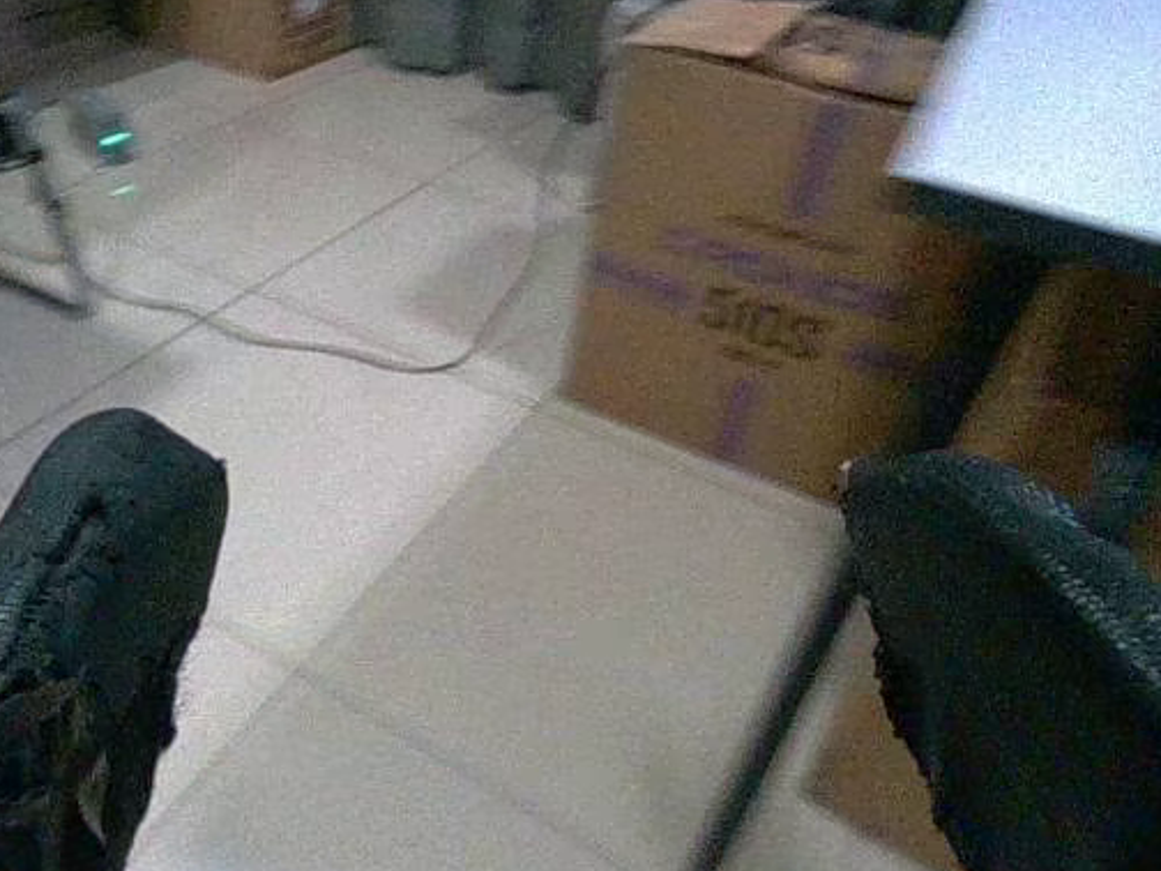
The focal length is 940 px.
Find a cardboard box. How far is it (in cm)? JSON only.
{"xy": [770, 305], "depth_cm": 107.3}
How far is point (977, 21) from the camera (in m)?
0.55
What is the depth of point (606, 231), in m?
1.13
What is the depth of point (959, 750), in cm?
8.2
